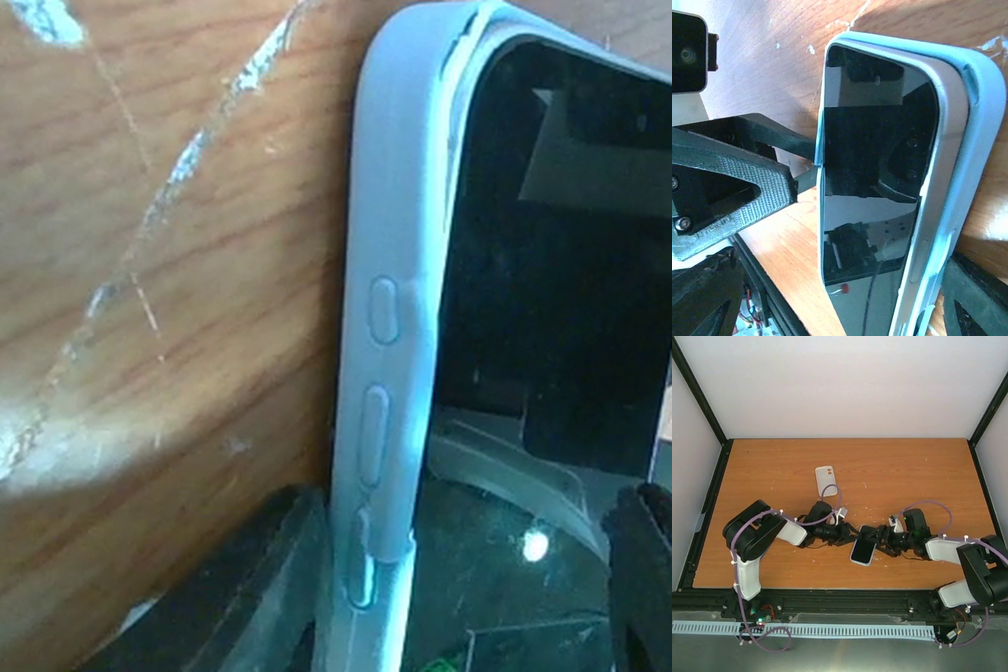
how far left or right do the fingers have to go to be in line with the pale blue phone case at (395,215)
Give it in centimeters.

0.8 left

Along the tool's pointing axis, how far past the tip is the pale blue phone case at (395,215) in centimeters? Just the number.

1.1

How much should the hand move up or down, in its own frame, to line up with the pale blue phone case at (395,215) in centimeters?

3.6 up

